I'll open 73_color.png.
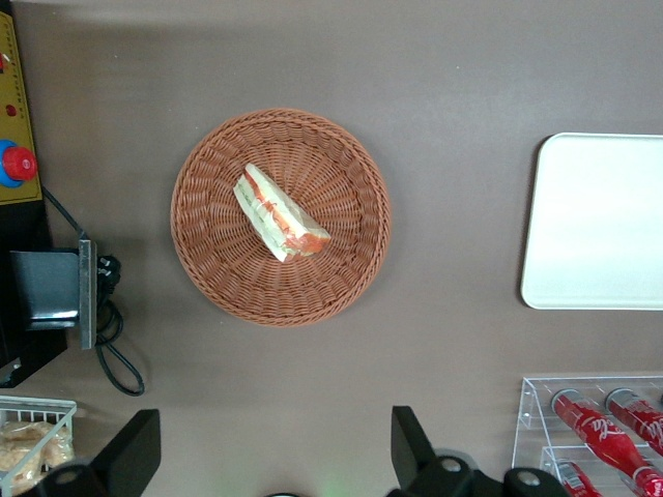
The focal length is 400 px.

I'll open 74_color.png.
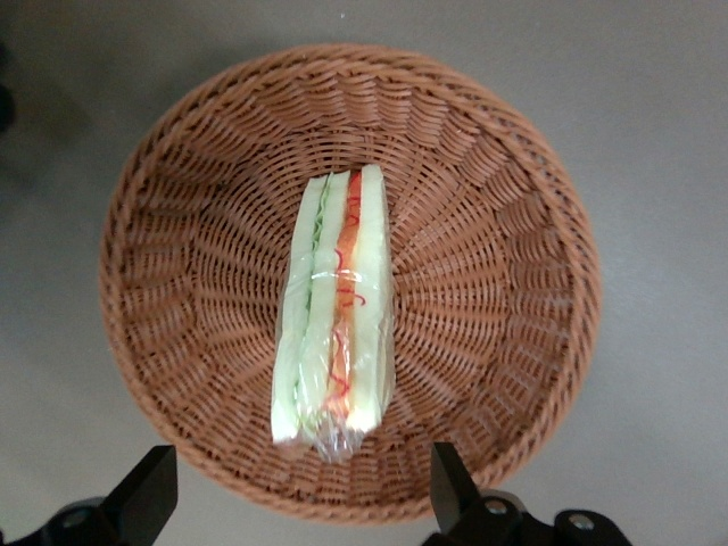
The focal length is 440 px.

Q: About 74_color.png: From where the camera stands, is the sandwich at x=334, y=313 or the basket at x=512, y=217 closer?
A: sandwich
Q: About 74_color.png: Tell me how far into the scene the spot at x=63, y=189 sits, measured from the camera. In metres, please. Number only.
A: 0.309
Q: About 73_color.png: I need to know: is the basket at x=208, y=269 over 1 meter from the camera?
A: no
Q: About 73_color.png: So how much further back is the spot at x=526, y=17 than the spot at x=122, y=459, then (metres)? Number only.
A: 0.425
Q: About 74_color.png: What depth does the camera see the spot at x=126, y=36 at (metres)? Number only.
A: 0.280
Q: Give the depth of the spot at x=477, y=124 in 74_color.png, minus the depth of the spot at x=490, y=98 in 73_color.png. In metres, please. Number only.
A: -0.334
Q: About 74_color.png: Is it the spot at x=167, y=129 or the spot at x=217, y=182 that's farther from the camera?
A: spot at x=217, y=182
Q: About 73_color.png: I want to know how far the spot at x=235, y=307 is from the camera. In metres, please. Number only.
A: 0.564
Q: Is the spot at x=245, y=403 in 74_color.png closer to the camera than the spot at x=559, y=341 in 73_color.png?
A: yes
